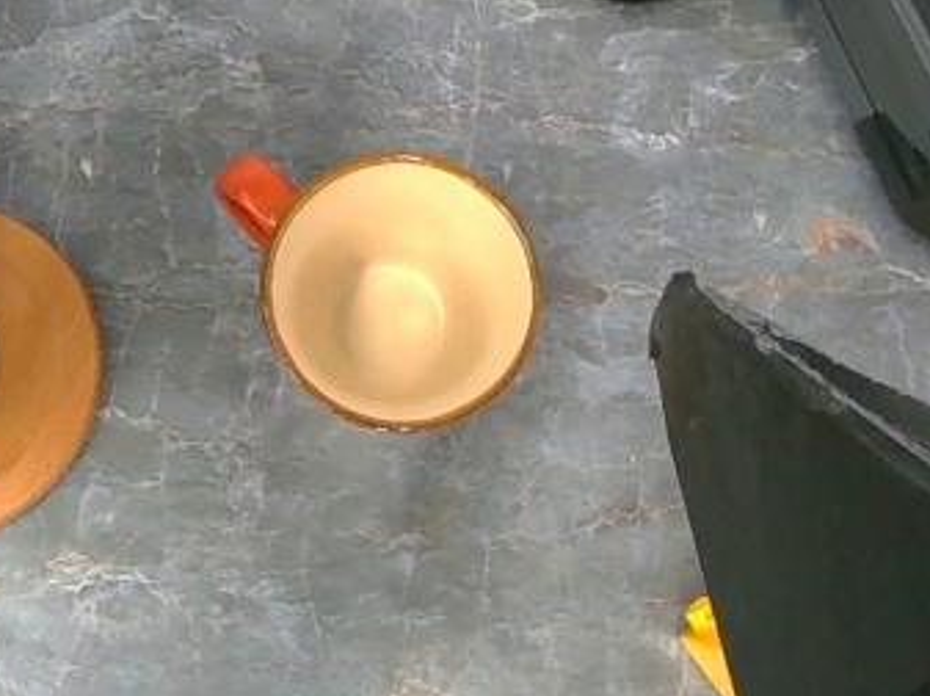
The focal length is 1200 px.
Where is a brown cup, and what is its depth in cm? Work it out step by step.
Location: (398, 244)
Endpoints: (260, 292), (539, 292)
Span in the image = 539 - 260 = 279 px
Real span: about 6.4 cm
Distance from the camera = focal length * real span / span in the image = 1200 * 6.4 / 279 = 27.5 cm
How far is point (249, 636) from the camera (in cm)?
30.4
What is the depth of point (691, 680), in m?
0.303
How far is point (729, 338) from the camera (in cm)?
12.4
